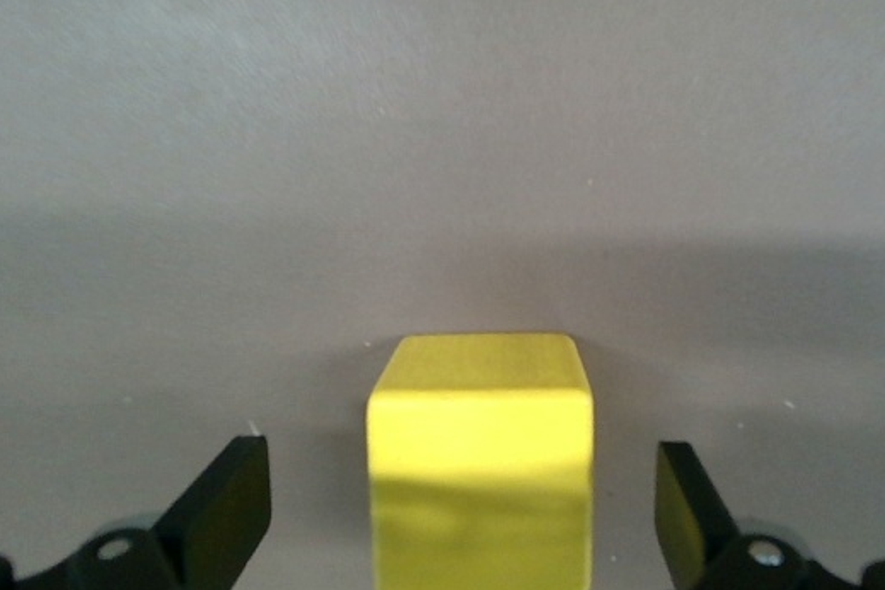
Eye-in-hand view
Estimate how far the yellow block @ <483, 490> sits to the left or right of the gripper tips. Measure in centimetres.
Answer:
Right by 0.4 cm
